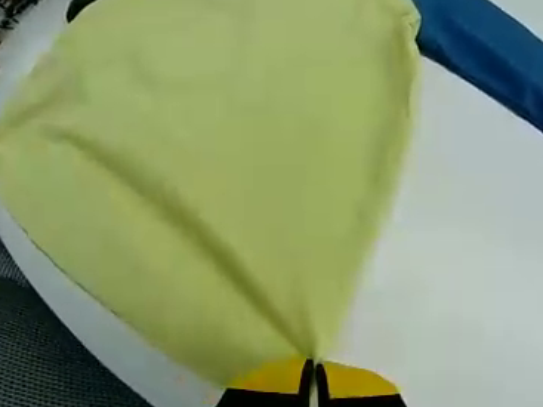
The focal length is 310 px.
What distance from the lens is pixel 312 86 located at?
0.17 metres

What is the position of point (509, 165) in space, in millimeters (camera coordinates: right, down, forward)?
(136, -24, 141)

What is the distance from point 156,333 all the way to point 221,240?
5.7 cm

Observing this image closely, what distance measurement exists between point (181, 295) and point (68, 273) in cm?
8.1

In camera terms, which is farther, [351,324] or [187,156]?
[187,156]

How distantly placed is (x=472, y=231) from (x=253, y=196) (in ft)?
0.37

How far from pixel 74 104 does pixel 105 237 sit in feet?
0.41

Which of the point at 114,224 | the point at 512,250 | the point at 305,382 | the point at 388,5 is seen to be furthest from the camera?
the point at 388,5

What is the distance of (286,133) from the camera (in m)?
0.16

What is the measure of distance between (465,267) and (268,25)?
20.0 cm

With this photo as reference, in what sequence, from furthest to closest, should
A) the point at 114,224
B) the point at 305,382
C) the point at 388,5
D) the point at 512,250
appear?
the point at 388,5 > the point at 114,224 > the point at 512,250 > the point at 305,382

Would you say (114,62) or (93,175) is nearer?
(93,175)

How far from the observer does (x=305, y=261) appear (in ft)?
0.45

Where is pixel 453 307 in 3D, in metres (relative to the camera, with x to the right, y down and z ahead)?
(0.084, 0.048, 0.121)

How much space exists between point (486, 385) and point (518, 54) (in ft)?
0.75

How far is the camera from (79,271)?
15.5cm

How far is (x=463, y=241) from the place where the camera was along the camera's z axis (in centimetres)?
13.1

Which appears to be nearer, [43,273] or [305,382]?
[305,382]

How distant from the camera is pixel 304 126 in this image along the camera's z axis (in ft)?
0.54

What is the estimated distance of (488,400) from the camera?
10.0 cm

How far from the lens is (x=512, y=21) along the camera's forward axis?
176mm

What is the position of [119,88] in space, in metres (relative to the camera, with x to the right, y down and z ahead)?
(-0.113, -0.085, 0.199)

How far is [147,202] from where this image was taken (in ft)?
0.53
